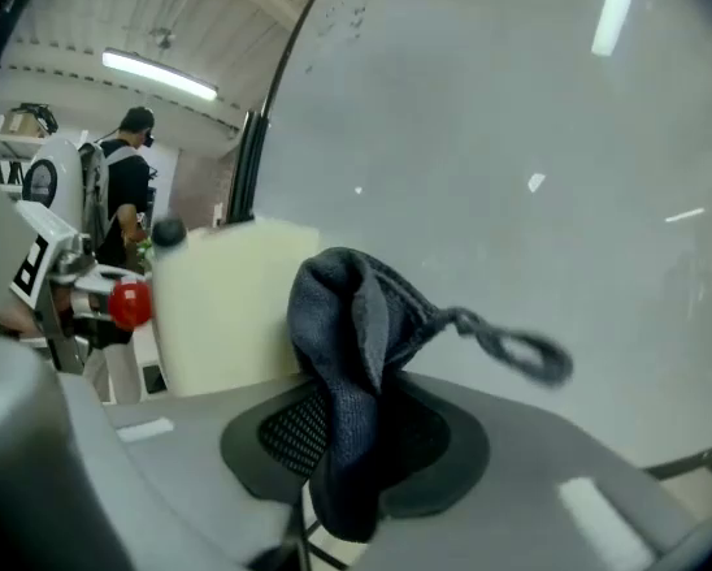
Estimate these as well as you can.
Could you estimate how far the surface at x=213, y=185 is from the camera (m)?
2.41

How much extra depth does the surface at x=195, y=189 have over the surface at x=202, y=137 (m)?
0.84

Estimate how far from the lens the surface at x=203, y=169 is. Give it in m.
2.54

Along the viewing direction, how far away is the surface at x=189, y=224 (m)?
2.85

